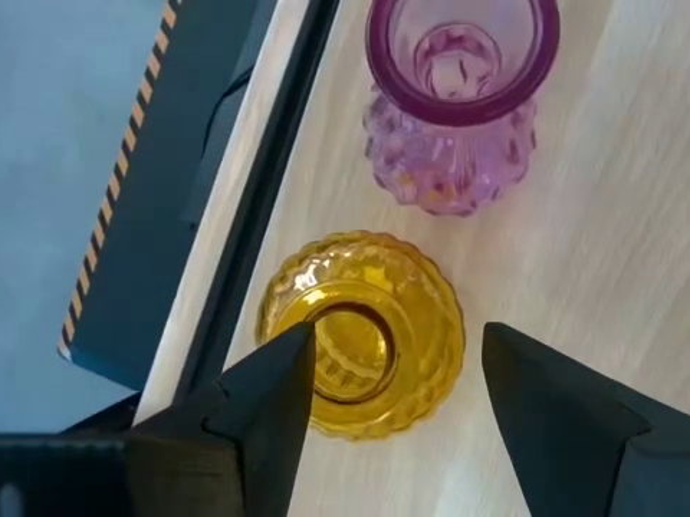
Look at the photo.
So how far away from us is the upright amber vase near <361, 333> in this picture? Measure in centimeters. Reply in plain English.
Relative to the camera, the upright amber vase near <361, 333> sits at a depth of 11.6 cm.
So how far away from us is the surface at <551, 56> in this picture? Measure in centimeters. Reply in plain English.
Relative to the camera, the surface at <551, 56> sits at a depth of 8.6 cm.
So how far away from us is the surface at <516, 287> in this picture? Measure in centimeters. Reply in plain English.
Relative to the camera, the surface at <516, 287> sits at a depth of 19.2 cm.
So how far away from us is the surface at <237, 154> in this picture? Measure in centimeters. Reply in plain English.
Relative to the camera, the surface at <237, 154> sits at a depth of 25.1 cm.
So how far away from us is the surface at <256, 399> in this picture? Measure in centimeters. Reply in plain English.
Relative to the camera, the surface at <256, 399> sits at a depth of 6.8 cm.
